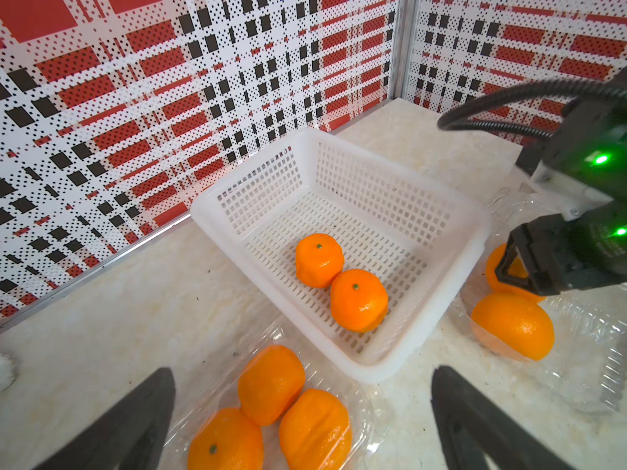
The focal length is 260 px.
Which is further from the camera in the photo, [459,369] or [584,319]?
[584,319]

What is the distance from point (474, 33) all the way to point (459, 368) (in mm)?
623

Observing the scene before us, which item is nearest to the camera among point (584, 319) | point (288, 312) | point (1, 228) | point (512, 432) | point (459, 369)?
point (512, 432)

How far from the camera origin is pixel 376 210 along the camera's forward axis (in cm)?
45.8

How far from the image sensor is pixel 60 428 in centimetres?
31.8

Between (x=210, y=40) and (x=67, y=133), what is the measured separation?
0.258 meters

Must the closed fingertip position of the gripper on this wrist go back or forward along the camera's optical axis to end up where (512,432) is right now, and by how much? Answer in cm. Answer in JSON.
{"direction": "back", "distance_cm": 2.8}

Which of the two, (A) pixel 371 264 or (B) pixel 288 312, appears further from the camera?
(A) pixel 371 264

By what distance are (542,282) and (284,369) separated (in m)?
0.267

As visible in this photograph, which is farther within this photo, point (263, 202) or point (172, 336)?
point (263, 202)

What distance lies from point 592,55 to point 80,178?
0.873 m

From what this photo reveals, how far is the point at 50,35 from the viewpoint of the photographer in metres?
0.310

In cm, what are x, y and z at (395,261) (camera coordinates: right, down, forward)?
(12.9, 3.9, 42.6)

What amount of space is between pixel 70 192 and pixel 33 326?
0.208 metres

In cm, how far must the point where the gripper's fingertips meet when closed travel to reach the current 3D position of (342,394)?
26.2

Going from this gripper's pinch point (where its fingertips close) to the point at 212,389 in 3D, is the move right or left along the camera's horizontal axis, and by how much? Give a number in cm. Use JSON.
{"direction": "left", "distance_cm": 12.4}

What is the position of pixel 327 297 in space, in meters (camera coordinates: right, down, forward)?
(0.020, 0.087, 0.394)

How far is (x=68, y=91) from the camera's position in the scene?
34.9 centimetres

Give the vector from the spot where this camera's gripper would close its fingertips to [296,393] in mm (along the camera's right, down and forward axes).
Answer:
(-15, 111, 192)

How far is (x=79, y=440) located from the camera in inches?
2.40

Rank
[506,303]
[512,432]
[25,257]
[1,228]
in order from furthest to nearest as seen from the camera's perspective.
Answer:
[25,257] → [1,228] → [506,303] → [512,432]

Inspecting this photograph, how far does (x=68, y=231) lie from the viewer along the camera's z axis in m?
0.443

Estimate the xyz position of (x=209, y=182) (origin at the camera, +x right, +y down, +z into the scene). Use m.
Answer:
(-0.233, -0.109, 0.579)

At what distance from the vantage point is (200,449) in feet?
0.830

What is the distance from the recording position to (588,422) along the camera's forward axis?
29.1 centimetres

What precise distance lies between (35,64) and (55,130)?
0.258 feet

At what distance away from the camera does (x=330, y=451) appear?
0.809 ft
